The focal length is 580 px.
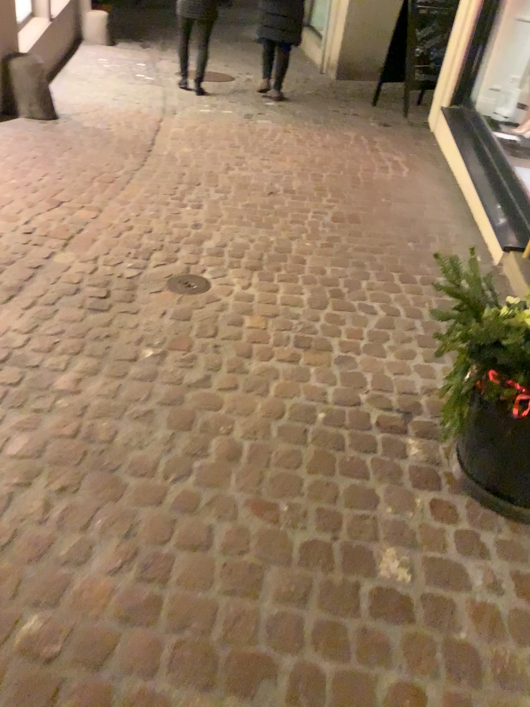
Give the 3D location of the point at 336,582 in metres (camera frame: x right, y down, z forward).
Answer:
(0.18, 0.57, 1.41)

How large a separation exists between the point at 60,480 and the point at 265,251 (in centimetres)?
178

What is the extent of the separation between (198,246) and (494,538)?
203 centimetres

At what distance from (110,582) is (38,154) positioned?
11.2ft

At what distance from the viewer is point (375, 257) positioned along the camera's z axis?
123 inches

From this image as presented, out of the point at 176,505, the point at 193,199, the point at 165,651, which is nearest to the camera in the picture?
the point at 165,651

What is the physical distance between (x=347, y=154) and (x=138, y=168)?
180 cm

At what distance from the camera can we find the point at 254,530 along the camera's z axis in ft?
4.97

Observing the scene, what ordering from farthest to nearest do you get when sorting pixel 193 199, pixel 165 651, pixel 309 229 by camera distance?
1. pixel 193 199
2. pixel 309 229
3. pixel 165 651

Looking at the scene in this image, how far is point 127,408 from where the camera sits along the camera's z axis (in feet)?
6.15

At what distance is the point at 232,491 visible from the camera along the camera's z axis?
5.31 ft

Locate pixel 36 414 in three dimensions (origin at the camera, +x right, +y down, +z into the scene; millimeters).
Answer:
(-707, 212, 1809)

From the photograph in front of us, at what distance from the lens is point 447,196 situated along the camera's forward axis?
13.6 feet

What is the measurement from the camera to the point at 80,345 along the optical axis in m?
2.15

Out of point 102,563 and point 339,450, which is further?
point 339,450

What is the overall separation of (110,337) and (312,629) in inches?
52.4

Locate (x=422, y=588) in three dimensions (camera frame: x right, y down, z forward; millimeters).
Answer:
(385, 588, 1417)

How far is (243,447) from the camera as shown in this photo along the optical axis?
1781mm

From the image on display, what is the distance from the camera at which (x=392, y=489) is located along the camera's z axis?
170 cm

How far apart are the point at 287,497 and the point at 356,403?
0.53 metres

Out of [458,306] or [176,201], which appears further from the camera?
[176,201]

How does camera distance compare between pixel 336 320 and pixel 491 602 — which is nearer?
pixel 491 602

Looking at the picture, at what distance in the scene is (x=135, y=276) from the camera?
8.79ft
